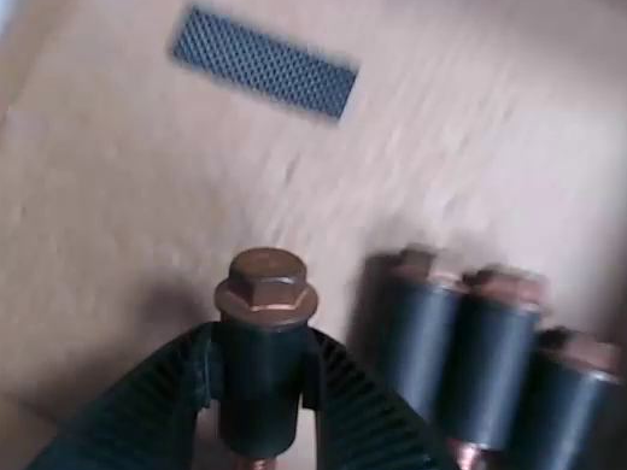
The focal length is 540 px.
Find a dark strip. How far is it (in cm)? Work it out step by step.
Pixel: (262, 59)
Edge pixels: (175, 29), (349, 98)
Size in pixels = sqrt((349 - 175)^2 + (98 - 29)^2) = 187 px
Actual size ≈ 5.0 cm
Distance = focal length * actual size / size in pixels = 540 * 5.0 / 187 = 14.4 cm
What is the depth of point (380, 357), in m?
0.142
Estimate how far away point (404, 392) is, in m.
0.136
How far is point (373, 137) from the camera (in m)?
0.147
